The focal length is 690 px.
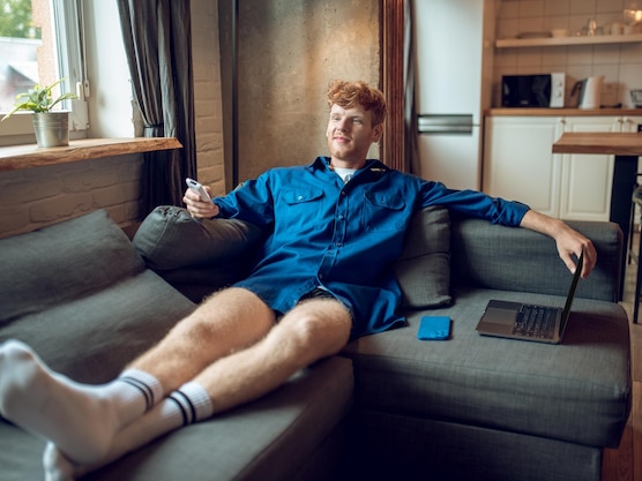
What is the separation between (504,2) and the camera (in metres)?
5.58

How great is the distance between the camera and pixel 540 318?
202 centimetres

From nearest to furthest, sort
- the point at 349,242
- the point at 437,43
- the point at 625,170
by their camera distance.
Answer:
1. the point at 349,242
2. the point at 625,170
3. the point at 437,43

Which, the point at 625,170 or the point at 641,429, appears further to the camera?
the point at 625,170

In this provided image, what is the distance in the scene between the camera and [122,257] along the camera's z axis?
1.91 m

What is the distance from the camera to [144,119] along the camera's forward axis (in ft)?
8.80

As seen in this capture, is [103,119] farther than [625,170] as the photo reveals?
No

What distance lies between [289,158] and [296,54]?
543 mm

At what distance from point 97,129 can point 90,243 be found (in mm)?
1056

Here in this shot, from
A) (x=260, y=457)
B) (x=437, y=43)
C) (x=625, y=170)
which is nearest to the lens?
(x=260, y=457)

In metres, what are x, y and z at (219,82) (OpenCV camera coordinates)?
(-0.48, -0.76, 3.29)

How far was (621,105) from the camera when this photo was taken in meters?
5.44

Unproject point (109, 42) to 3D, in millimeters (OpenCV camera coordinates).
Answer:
(-824, -773, 2664)

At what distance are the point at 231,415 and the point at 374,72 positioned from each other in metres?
2.49

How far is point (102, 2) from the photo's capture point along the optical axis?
264 centimetres

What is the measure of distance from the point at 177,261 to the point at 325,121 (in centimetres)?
178

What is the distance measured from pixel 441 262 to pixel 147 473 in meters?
1.31

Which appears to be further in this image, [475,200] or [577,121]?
[577,121]

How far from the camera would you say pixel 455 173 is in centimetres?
488

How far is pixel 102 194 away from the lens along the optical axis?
2.52 m

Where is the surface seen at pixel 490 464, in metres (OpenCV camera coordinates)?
(0.44, 0.58, 1.79)

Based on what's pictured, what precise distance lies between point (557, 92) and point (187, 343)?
4.52 m

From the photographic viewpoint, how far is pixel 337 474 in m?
1.85
